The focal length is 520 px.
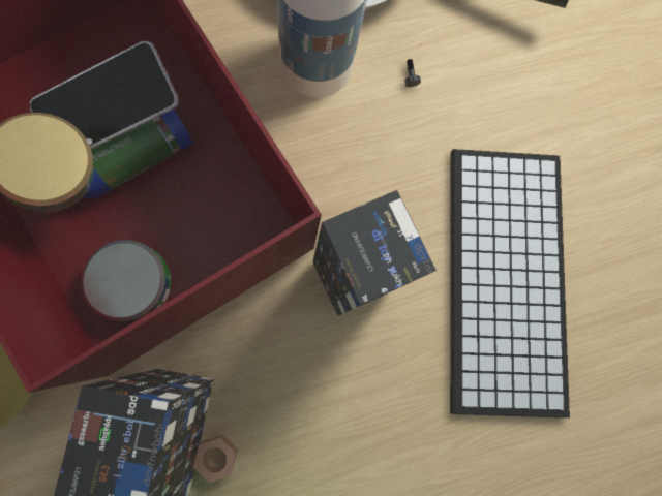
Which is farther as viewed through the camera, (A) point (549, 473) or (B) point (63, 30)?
(B) point (63, 30)

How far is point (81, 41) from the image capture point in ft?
2.014

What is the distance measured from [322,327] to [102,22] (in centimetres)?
44.4

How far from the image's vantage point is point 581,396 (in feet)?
1.924

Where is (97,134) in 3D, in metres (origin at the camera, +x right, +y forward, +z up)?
(-0.235, 0.524, 0.114)

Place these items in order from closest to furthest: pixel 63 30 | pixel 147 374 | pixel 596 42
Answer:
pixel 147 374 → pixel 63 30 → pixel 596 42

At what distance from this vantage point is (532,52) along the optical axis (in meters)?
0.655

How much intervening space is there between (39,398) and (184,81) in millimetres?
385

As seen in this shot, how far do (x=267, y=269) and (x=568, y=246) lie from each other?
0.356 meters

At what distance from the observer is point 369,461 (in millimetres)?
559

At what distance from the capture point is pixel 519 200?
0.602 meters

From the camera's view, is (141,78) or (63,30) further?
(63,30)

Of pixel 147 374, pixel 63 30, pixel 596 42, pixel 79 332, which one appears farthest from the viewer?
pixel 596 42

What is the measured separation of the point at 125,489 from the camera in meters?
0.353

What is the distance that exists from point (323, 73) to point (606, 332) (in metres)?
0.436

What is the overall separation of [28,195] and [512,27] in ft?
1.909

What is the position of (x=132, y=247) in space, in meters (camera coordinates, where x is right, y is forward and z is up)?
(-0.206, 0.543, 0.001)

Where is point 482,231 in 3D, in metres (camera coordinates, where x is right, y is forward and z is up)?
(0.172, 0.593, 0.018)

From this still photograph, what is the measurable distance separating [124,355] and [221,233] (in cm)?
16.7

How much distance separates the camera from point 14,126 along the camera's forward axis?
0.452 meters

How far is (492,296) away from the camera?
0.581m

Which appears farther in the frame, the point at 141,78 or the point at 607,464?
the point at 607,464

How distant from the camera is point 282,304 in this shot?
58.1cm
